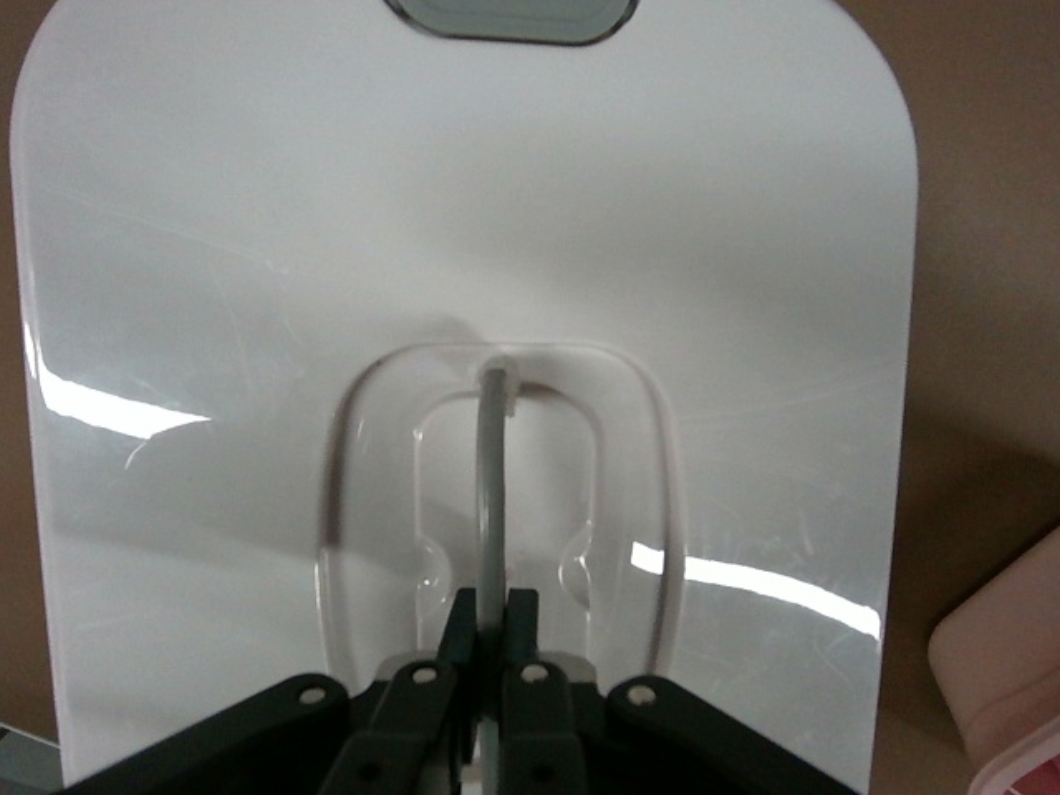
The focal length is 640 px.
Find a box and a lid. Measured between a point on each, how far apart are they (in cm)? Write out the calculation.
Box: at (1002, 664), depth ≈ 42.3 cm
Lid: at (464, 217), depth ≈ 15.7 cm
Difference across the image ≈ 39.4 cm
Depth difference = 42.3 − 15.7 = 26.6 cm
Total distance = √(difference across the image² + depth difference²) = √(39.4² + 26.6²) = 47.5 cm
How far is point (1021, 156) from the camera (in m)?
0.362
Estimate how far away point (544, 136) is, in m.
0.156
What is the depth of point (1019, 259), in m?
0.385
